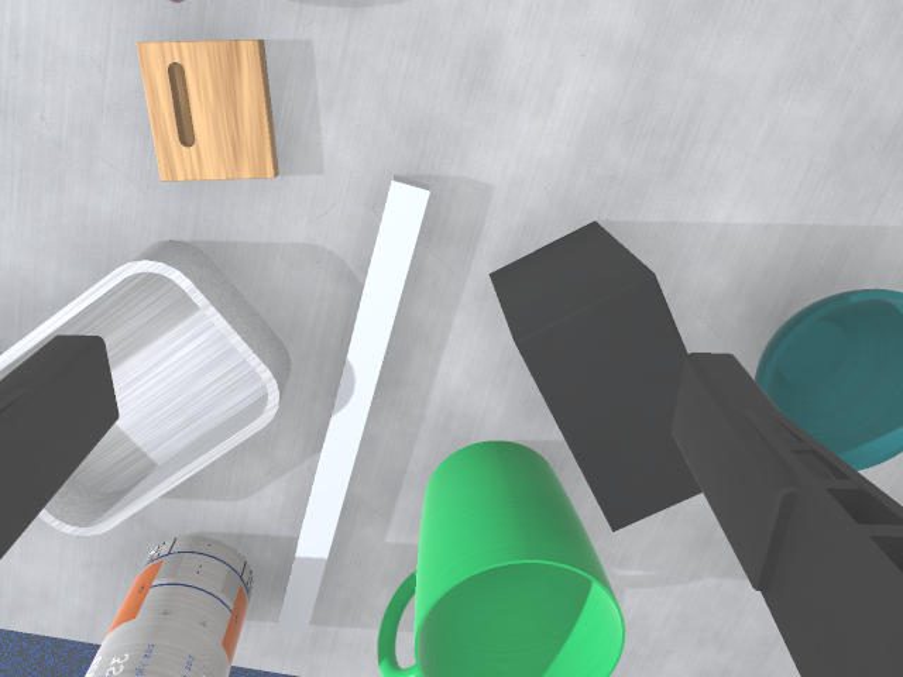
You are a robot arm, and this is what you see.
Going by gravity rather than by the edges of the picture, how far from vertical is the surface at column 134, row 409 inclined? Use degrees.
About 90 degrees
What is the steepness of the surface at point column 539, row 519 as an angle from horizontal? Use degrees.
About 88 degrees
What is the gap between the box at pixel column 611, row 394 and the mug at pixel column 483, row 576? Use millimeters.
About 16mm
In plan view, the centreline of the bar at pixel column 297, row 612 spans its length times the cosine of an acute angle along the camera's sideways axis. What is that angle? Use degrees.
About 74 degrees
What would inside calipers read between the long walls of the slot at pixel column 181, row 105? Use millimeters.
About 7mm
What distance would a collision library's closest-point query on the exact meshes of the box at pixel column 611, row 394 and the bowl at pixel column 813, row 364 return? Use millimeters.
About 31mm
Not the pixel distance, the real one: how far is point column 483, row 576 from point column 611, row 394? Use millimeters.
About 180mm
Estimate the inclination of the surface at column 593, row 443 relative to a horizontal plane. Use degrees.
About 0 degrees
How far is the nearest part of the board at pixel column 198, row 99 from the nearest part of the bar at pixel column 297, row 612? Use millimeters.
About 53mm
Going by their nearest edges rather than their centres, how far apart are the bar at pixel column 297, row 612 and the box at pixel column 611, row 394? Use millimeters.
About 42mm
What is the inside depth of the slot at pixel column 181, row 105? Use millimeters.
About 10mm
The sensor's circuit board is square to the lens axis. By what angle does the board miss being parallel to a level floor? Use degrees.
About 22 degrees
